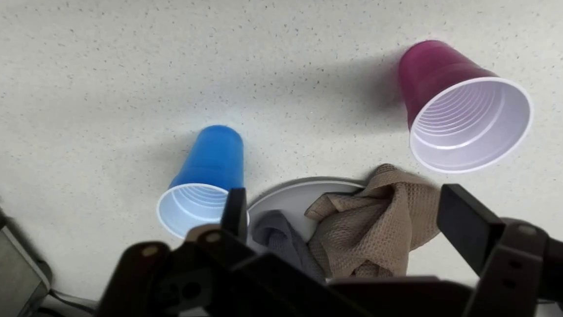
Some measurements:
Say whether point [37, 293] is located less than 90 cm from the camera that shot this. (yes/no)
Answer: Yes
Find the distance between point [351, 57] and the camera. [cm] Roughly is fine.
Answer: 37
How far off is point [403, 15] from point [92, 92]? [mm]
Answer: 341
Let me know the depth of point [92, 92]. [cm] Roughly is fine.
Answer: 40
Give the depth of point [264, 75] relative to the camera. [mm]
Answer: 387
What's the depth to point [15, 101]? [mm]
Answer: 410
